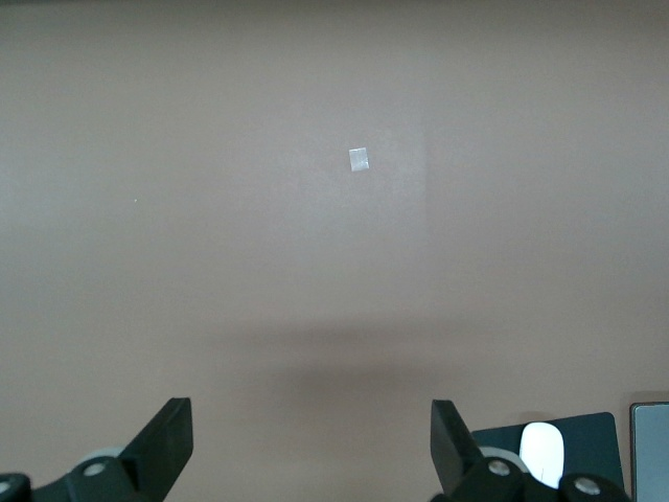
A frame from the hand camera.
Prompt: How far are the point at [631, 146] and the point at [26, 341] from each other in cm?
Response: 91.1

Prompt: Give me the range from the camera to the point at [365, 323]. Give it in cm.
Response: 57.6

Prompt: How much is the distance from the point at [365, 323] to the point at [485, 104] in cm?
Response: 34.7

Prompt: Where along the depth axis is the point at [35, 127], counting from the camera in cm?
Response: 58.3

Prompt: Let me check the distance from the point at [480, 134] to the point at [35, 127]. Give it in cm.
Response: 63.7

